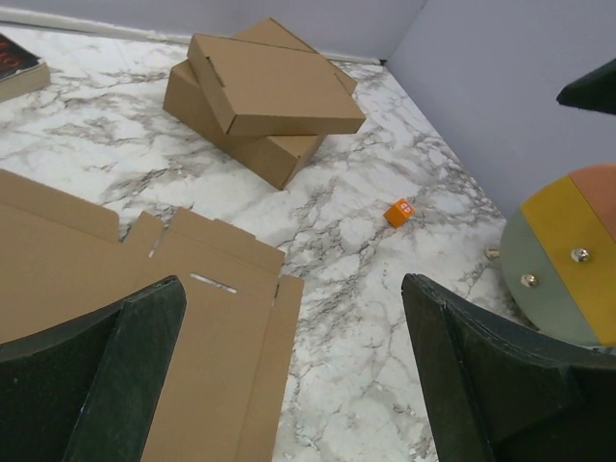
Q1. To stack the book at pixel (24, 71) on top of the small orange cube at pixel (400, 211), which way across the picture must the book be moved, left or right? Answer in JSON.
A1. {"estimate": "right"}

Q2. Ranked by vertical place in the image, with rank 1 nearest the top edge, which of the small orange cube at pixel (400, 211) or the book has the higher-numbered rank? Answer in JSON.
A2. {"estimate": "the small orange cube"}

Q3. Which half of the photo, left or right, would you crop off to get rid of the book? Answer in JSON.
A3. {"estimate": "left"}

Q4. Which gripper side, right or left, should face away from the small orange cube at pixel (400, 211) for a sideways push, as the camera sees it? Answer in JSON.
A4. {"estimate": "left"}

